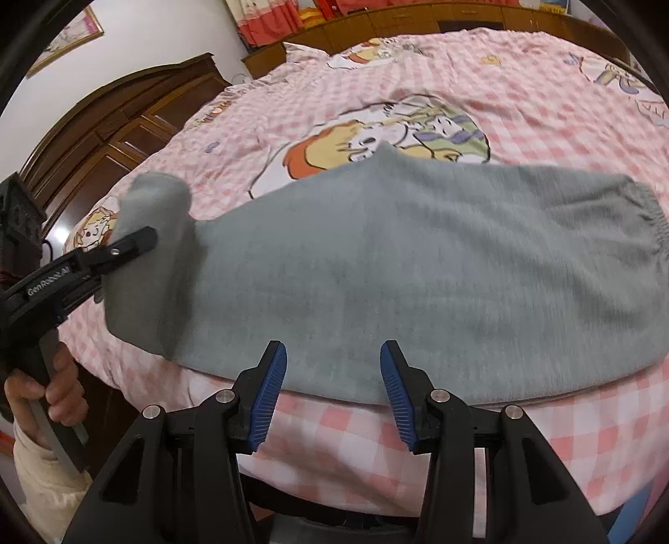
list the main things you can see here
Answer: Grey garment, checked bedding, black grippers, hand, wooden headboard, picture frame
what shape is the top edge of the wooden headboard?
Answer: Curved, like an arch
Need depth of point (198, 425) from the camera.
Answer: Close to 59 millimeters.
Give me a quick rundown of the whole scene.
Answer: A grey garment is spread out on a bed with pink and white checked bedding printed with cartoon characters. A hand on the left holds a black gripper that is pinching one end of the fabric, and another black gripper with blue ribbed tips points in from the bottom. A dark wooden headboard and a white wall are behind the bed on the left.
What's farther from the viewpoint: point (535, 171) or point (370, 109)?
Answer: Point (370, 109).
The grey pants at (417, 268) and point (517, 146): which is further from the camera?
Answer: Farther: point (517, 146)
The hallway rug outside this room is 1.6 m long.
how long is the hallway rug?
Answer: The hallway rug is 1.6 m long.
